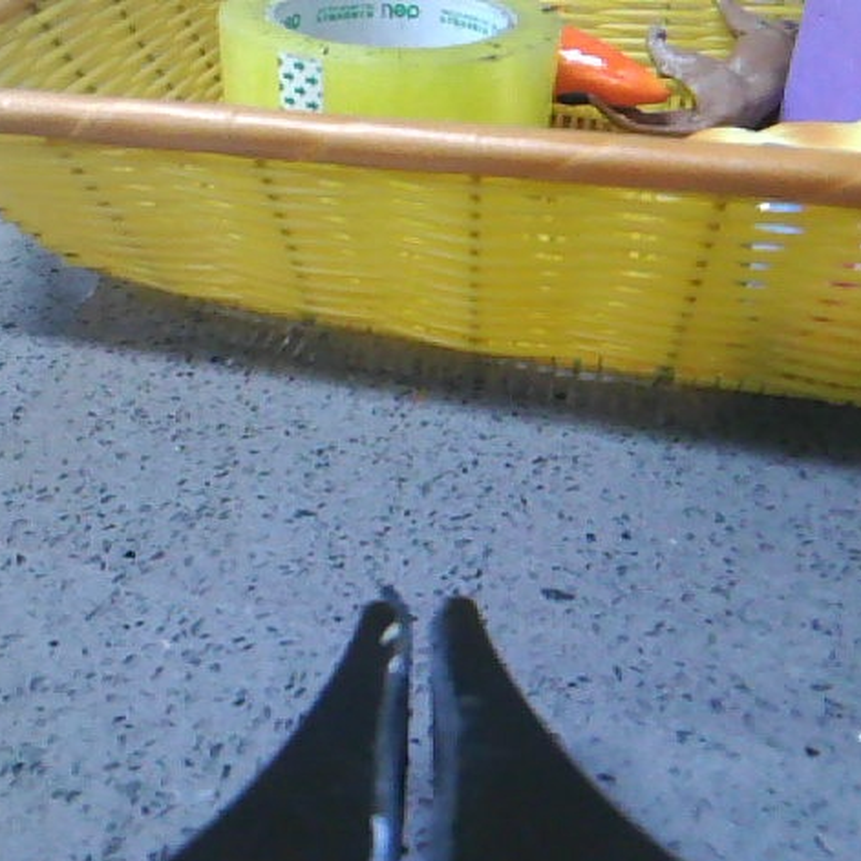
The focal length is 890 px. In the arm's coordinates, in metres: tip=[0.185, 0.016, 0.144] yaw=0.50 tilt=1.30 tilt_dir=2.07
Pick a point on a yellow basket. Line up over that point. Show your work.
Yellow basket: pixel (796, 273)
Spot straight below the gripper: (420, 823)
Offset right in the picture ≈ 0.075 m
Offset up in the picture ≈ 0.080 m
Picture right, in the arm's axes = (cos(yaw), sin(yaw)) = (cos(0.50), sin(0.50)) = (0.878, 0.479)
Picture up, in the arm's axes = (-sin(yaw), cos(yaw)) = (-0.479, 0.878)
Move = offset right * picture right + offset up * picture up = 0.075 * (0.878, 0.479) + 0.080 * (-0.479, 0.878) = (0.028, 0.106) m
Goal = tip + move = (0.185, 0.016) + (0.028, 0.106) = (0.213, 0.122) m
Distance to move = sqrt(0.028^2 + 0.106^2) = 0.110 m
Lined up before the move (within 0.02 m)? 0.110 >= 0.02, so no
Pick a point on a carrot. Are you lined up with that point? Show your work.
Carrot: pixel (593, 68)
Spot straight below the gripper: (420, 823)
Offset right in the picture ≈ 0.073 m
Offset up in the picture ≈ 0.273 m
Picture right, in the arm's axes = (cos(yaw), sin(yaw)) = (cos(0.50), sin(0.50)) = (0.878, 0.479)
Picture up, in the arm's axes = (-sin(yaw), cos(yaw)) = (-0.479, 0.878)
Move = offset right * picture right + offset up * picture up = 0.073 * (0.878, 0.479) + 0.273 * (-0.479, 0.878) = (-0.067, 0.275) m
Goal = tip + move = (0.185, 0.016) + (-0.067, 0.275) = (0.118, 0.291) m
Distance to move = sqrt((-0.067)^2 + 0.275^2) = 0.283 m
Lined up (within 0.02 m)? 0.283 >= 0.02, so no
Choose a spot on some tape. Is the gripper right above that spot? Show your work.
Tape: pixel (410, 59)
Spot straight below the gripper: (420, 823)
Offset right in the picture ≈ 0.004 m
Offset up in the picture ≈ 0.186 m
Picture right, in the arm's axes = (cos(yaw), sin(yaw)) = (cos(0.50), sin(0.50)) = (0.878, 0.479)
Picture up, in the arm's axes = (-sin(yaw), cos(yaw)) = (-0.479, 0.878)
Move = offset right * picture right + offset up * picture up = 0.004 * (0.878, 0.479) + 0.186 * (-0.479, 0.878) = (-0.086, 0.165) m
Goal = tip + move = (0.185, 0.016) + (-0.086, 0.165) = (0.099, 0.181) m
Distance to move = sqrt((-0.086)^2 + 0.165^2) = 0.186 m
Lined up (within 0.02 m)? 0.186 >= 0.02, so no
